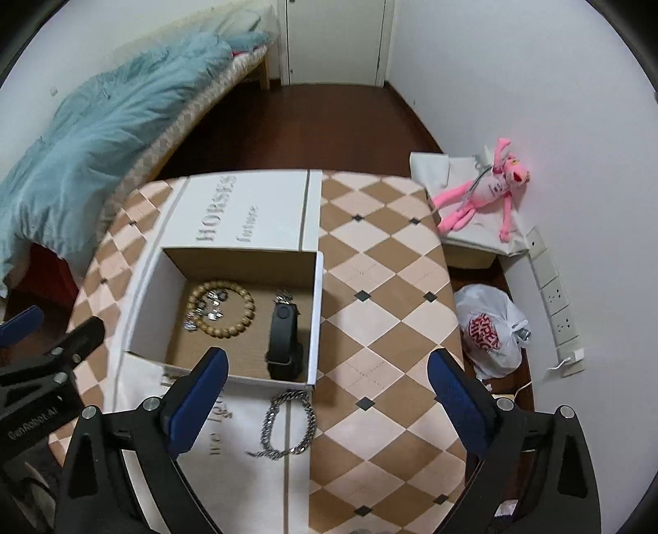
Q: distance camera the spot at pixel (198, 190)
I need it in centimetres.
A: Around 37.6 cm.
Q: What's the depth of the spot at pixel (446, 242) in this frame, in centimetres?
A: Around 66.5 cm.
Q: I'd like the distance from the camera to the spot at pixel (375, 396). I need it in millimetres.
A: Around 233 mm.
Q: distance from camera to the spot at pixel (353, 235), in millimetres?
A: Around 332 mm.
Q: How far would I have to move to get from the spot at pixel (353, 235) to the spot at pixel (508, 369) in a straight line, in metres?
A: Around 0.638 m.
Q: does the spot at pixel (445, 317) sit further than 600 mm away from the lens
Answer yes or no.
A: No.
